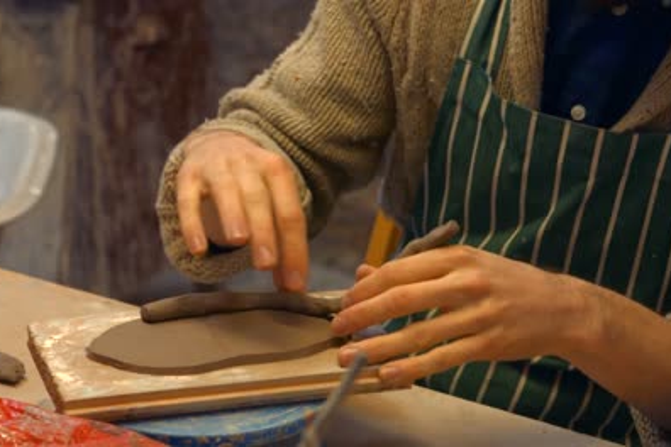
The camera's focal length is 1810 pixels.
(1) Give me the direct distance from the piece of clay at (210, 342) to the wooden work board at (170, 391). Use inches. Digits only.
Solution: 2.5
